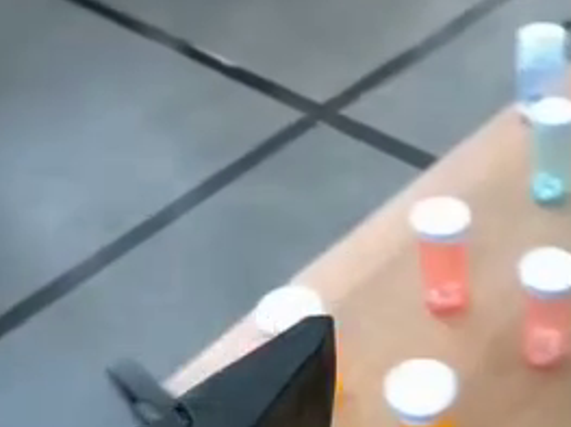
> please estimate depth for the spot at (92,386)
1.71 meters
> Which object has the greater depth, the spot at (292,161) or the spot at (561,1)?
the spot at (561,1)
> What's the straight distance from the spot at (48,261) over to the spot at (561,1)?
2.08 meters
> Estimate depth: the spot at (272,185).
2.15 meters
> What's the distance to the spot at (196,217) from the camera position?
2.11 meters
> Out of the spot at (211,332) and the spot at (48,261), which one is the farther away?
the spot at (48,261)
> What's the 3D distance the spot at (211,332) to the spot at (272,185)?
0.56 meters
